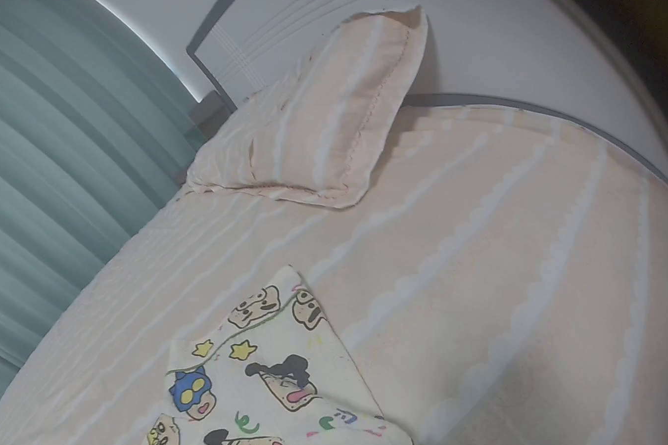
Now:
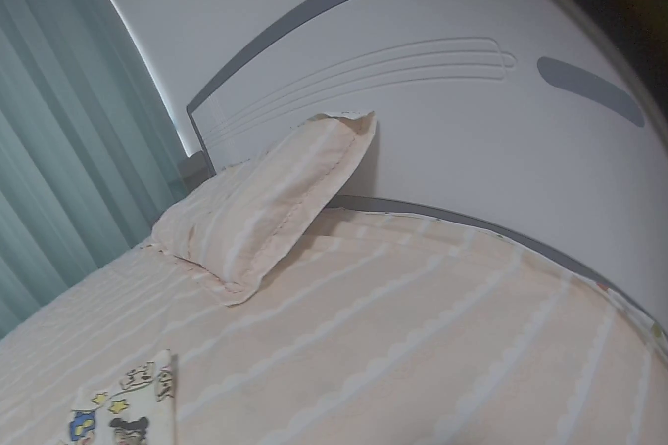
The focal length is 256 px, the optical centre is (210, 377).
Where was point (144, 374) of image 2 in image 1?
[264, 303]
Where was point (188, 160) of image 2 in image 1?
[200, 105]
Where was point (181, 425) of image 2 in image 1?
[359, 354]
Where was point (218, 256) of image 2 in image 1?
[303, 161]
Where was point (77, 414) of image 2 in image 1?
[179, 375]
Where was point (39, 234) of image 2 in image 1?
[62, 218]
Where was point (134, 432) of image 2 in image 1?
[287, 378]
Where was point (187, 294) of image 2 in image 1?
[272, 213]
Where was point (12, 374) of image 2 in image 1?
[69, 358]
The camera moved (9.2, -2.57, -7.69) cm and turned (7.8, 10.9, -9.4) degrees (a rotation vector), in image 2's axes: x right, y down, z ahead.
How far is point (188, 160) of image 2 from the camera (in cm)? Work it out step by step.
Match in image 1: (200, 105)
Lens distortion: too large to triangulate
Depth: about 107.9 cm
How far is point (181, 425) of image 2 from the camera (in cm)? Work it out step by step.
Match in image 1: (359, 354)
Lens distortion: too large to triangulate
Depth: about 24.0 cm
